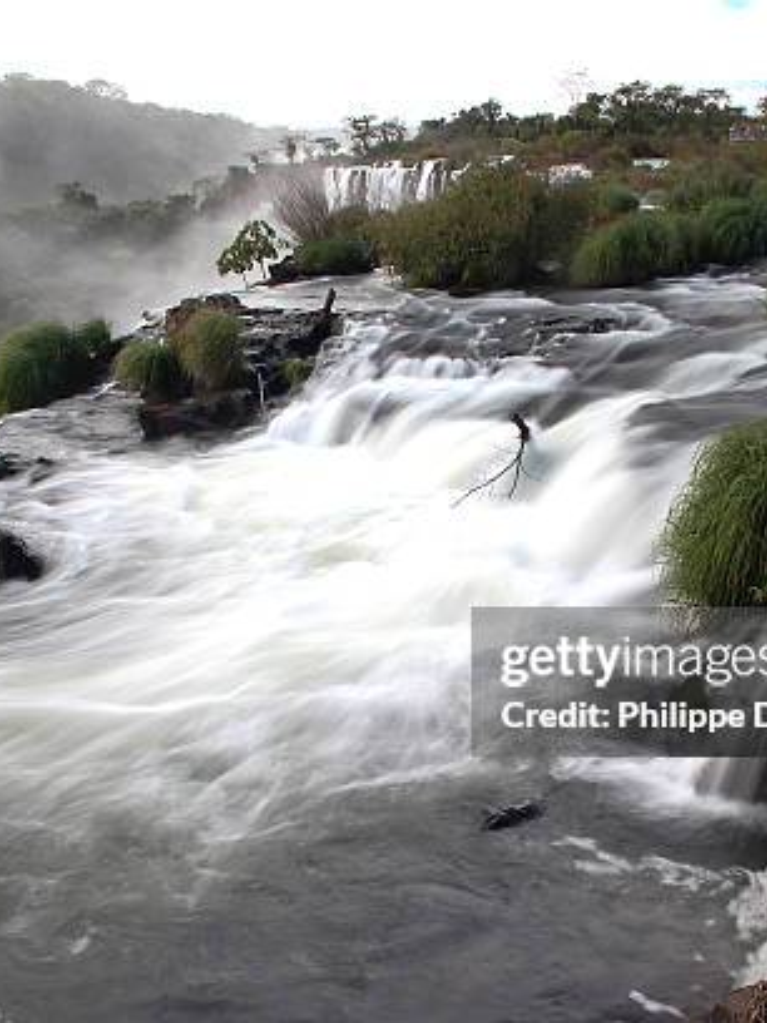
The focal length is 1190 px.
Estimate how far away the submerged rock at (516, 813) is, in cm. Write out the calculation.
Edges: (481, 824), (543, 808)
True size ≈ 30.9 cm
Apparent size = √((543 − 481)² + (824 − 808)²) = 64 px
Depth = focal length × true size ÷ apparent size = 1190 × 30.9 ÷ 64 = 574.5 cm
